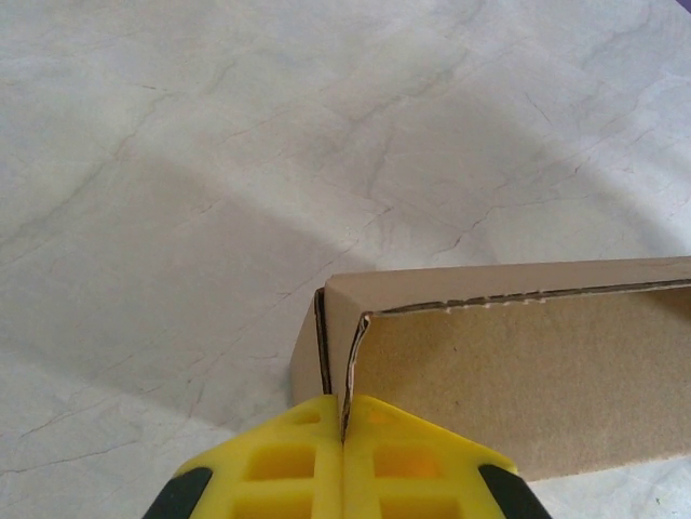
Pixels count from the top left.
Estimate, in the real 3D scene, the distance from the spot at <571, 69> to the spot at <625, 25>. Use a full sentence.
The vector from the spot at <571, 69> to the spot at <625, 25> has a length of 0.121 metres.
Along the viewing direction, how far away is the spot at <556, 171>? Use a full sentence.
The distance from the camera to the spot at <556, 171> is 0.348 metres.
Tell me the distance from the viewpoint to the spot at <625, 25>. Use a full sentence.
Measured from the camera, the spot at <625, 25> is 0.457 metres away.
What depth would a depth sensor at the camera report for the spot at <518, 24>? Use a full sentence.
The depth at the spot at <518, 24> is 0.425 metres.
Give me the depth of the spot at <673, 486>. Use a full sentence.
The distance between the camera and the spot at <673, 486> comes out to 0.254 metres.
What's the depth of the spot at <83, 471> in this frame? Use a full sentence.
From the viewpoint of this photo, the spot at <83, 471> is 0.210 metres away.
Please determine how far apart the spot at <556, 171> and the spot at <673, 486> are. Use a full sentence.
The 3D distance between the spot at <556, 171> and the spot at <673, 486> comes to 0.231 metres.
